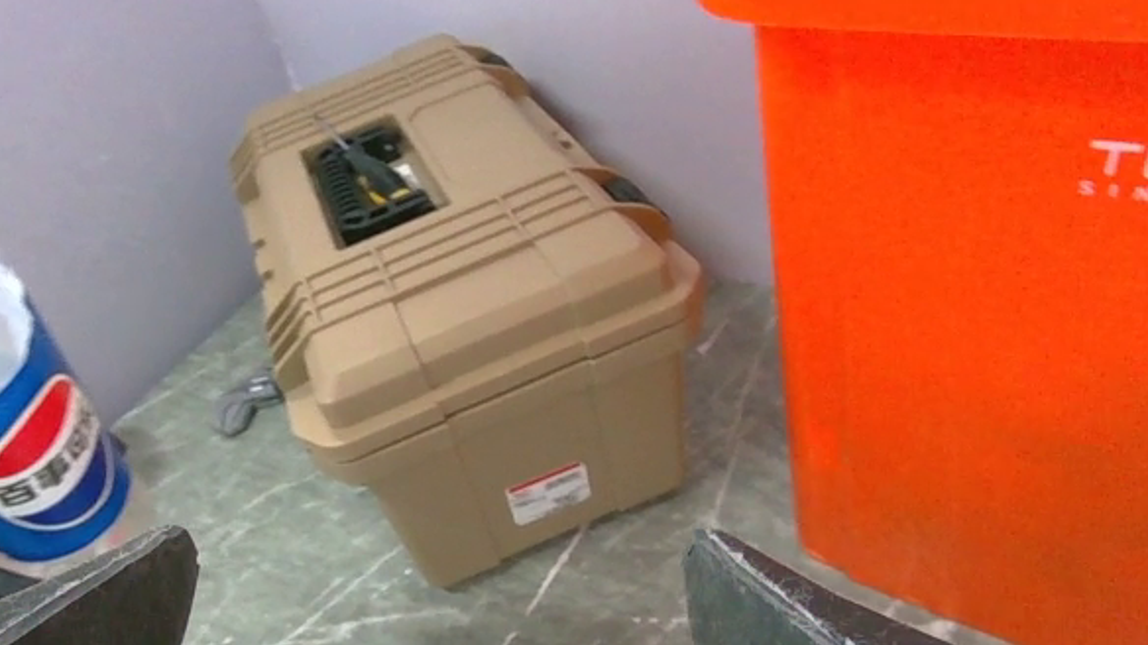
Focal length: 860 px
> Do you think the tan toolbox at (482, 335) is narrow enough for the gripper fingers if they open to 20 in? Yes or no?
yes
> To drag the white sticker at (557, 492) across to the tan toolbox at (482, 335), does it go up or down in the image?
up
